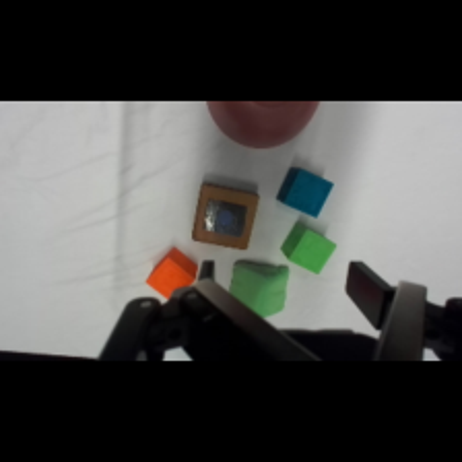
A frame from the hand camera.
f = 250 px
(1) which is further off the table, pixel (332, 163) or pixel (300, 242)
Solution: Pixel (300, 242)
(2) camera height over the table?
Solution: Roughly 0.408m
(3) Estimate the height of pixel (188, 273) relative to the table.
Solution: Roughly 0.045m
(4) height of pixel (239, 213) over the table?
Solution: Roughly 0.037m
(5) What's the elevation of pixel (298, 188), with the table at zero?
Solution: Roughly 0.041m
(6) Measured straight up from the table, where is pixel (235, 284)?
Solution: Roughly 0.021m
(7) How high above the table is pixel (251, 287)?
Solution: Roughly 0.035m
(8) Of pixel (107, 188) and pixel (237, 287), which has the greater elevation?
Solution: Pixel (237, 287)
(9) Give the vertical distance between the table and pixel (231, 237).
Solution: Roughly 0.037m
